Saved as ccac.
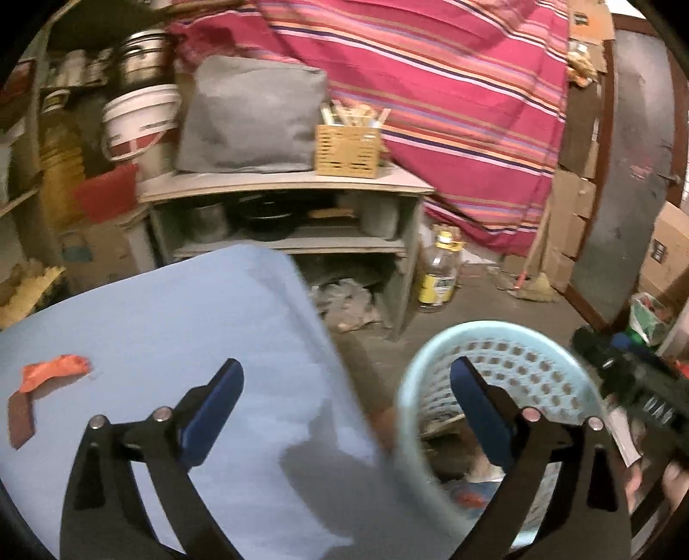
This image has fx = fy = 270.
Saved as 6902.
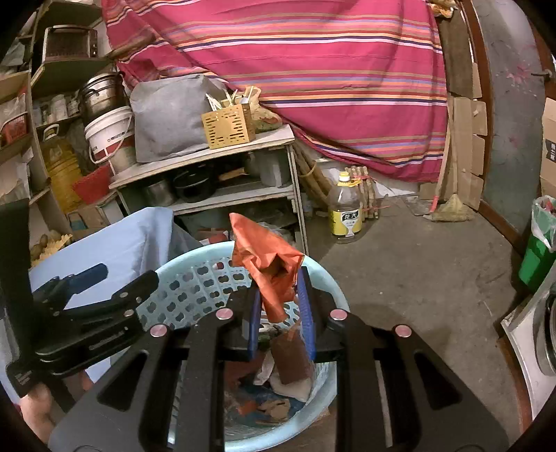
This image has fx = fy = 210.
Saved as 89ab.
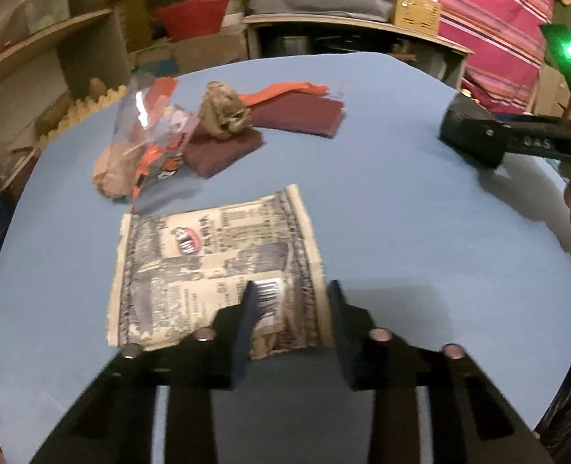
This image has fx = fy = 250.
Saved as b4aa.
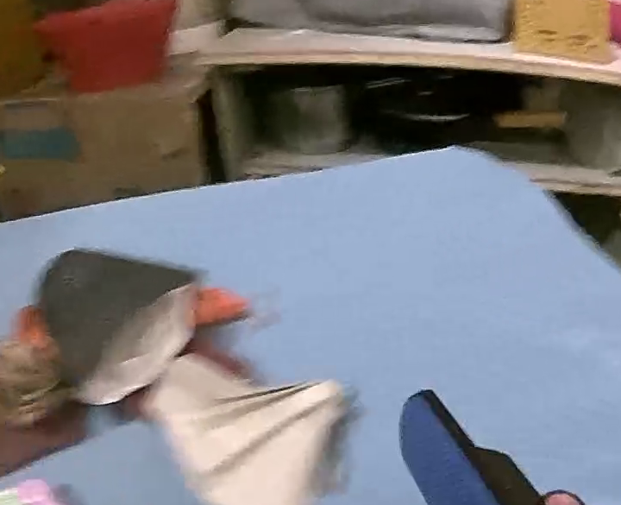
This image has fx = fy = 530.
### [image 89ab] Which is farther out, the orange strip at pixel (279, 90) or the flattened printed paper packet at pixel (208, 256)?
The orange strip.

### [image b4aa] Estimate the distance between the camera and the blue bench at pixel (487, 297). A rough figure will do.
35cm.

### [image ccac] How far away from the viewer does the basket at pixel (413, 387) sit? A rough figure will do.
20cm.

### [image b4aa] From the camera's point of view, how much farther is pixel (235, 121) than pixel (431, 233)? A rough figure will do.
40cm.

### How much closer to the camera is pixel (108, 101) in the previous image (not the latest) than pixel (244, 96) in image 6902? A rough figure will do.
25cm.

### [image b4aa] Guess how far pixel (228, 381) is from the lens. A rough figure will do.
25cm.

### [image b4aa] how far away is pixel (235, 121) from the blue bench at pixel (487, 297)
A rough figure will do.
58cm.

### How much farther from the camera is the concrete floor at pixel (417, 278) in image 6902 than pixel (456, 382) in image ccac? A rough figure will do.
64cm.

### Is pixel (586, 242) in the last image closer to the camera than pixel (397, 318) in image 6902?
Yes.

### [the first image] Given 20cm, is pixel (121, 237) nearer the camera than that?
No.

